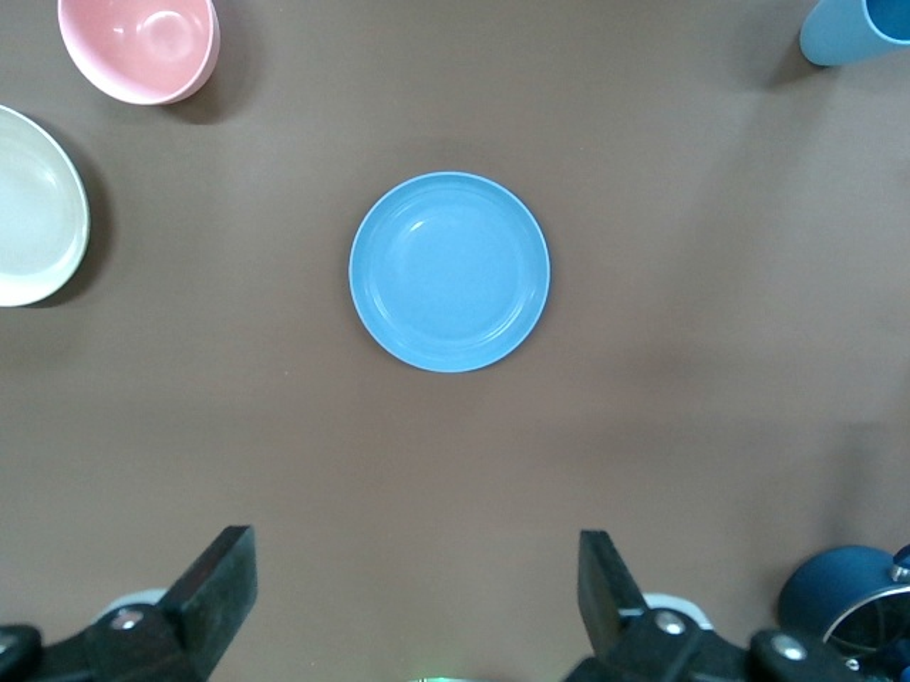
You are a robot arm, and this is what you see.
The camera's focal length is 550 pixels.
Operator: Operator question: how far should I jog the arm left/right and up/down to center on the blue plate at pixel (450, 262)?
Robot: 0.006 m to the right, 0.096 m up.
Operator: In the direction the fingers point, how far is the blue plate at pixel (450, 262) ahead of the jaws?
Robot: About 0.414 m.
